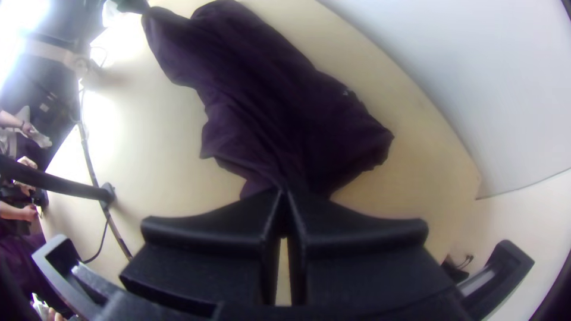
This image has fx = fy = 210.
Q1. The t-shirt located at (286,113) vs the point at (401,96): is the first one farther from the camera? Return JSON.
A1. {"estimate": false}

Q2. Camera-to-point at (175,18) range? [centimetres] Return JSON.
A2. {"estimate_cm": 37}

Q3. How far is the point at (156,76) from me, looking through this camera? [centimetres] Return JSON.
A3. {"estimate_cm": 40}

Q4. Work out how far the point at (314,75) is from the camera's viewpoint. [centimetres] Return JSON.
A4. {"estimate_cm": 38}

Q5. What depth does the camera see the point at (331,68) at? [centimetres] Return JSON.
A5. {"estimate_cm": 44}

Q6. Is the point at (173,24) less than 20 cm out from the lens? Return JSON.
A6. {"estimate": false}

